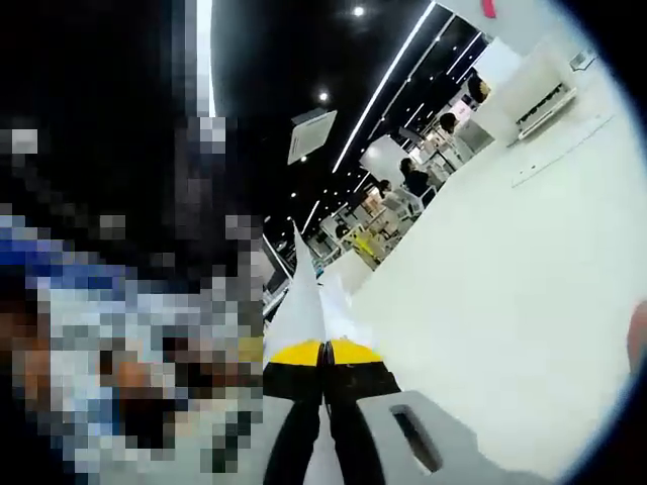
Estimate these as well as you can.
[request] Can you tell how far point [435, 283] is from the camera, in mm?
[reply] 278 millimetres
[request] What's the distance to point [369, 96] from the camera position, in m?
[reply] 3.660 metres
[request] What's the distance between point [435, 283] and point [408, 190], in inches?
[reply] 119.2 inches
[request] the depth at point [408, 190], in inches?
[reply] 116.2 inches
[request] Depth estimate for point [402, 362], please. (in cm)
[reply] 19.0 centimetres
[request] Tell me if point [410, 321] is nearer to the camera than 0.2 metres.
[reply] nope
